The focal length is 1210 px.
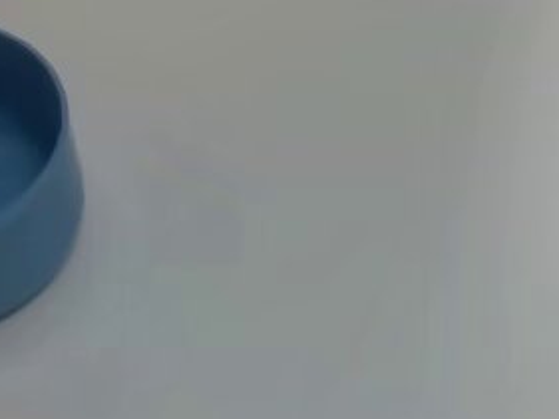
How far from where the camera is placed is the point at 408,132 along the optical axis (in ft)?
1.695

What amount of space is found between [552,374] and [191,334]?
13.2cm

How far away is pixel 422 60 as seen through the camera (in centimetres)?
54.8

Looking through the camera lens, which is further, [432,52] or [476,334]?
[432,52]

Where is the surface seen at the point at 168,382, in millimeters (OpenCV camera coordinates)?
(-39, 61, 432)

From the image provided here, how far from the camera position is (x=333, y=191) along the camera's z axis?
493 millimetres

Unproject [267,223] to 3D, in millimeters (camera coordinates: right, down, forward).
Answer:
(-5, 5, 483)

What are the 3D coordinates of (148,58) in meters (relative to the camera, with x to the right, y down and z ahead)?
(-0.057, -0.066, 0.552)

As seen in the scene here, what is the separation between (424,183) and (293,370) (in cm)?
10.7

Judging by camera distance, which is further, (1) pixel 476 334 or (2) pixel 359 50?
(2) pixel 359 50

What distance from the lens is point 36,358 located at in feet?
1.445

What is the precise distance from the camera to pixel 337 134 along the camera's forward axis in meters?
0.517

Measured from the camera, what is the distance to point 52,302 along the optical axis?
0.458 m

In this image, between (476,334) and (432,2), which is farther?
(432,2)

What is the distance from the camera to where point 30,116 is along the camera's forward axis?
500 mm

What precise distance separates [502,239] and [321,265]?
0.072m

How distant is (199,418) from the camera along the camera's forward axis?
0.420 metres

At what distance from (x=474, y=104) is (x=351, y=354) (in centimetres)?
14.7

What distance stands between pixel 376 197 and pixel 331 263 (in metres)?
0.039

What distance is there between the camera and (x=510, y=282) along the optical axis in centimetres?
45.5

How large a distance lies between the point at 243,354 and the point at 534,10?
23.6cm
